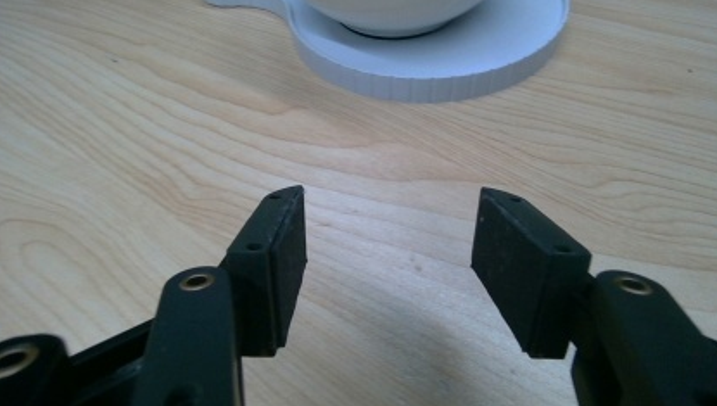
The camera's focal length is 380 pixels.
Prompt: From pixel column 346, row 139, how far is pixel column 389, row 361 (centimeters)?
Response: 10.5 cm

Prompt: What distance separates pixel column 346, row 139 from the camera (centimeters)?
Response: 18.6 cm

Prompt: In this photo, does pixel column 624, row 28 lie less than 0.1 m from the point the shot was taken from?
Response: no

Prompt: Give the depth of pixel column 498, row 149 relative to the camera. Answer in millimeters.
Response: 175 mm

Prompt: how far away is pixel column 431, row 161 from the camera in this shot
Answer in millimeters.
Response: 173 mm

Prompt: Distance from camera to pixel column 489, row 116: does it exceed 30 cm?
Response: no

